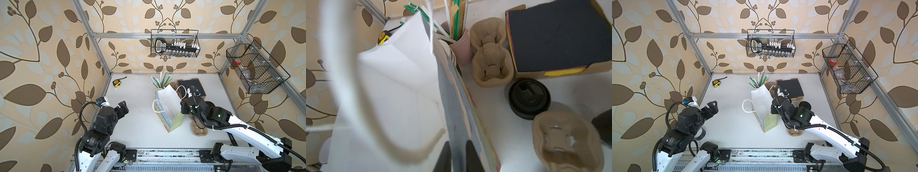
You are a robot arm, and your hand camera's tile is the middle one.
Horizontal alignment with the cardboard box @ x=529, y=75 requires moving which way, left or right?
right
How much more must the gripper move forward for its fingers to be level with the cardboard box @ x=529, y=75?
about 221 mm
